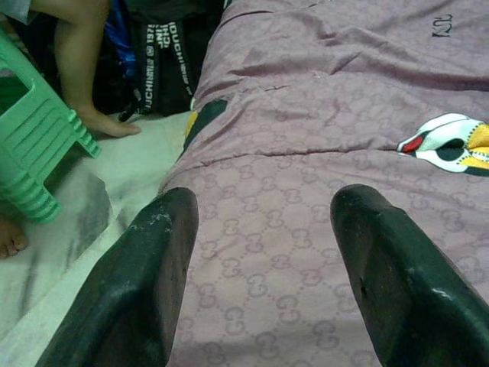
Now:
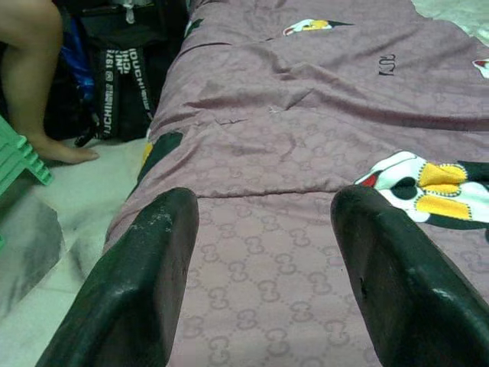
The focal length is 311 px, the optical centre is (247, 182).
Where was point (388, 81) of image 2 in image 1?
[442, 43]
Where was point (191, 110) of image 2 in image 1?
[235, 78]
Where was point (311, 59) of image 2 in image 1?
[358, 23]
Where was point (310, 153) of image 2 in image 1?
[355, 117]
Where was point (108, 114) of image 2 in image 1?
[150, 88]
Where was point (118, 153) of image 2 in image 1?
[159, 127]
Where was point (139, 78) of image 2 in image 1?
[178, 52]
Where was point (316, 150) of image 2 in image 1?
[361, 114]
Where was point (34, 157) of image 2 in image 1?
[83, 130]
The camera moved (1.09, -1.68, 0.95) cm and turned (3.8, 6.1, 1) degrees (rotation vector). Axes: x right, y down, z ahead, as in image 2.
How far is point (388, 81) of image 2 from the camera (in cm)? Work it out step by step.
Match in image 1: (442, 43)
Lens distortion: small
With the camera's turn undone = (442, 43) rotated by (-3.8, -6.1, -1) degrees = (392, 71)
Disparity in y = 71 - 81 = -10 px
Pixels from centre = 71 - 182 = -111 px
Depth = (focal length * move down - pixels from centre * move ahead) / disparity = (311 * (-1.68) - (-111) * 0.95) / (-10) = (-522.48 - (-105.45)) / (-10) = -417.03 / (-10) = 41.7 cm
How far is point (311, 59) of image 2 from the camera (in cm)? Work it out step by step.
Match in image 1: (358, 23)
Lens distortion: small
With the camera's turn undone = (358, 23) rotated by (-3.8, -6.1, -1) degrees = (317, 51)
Disparity in y = 51 - 59 = -8 px, too small to triangulate
Depth ≈ 48.8 cm
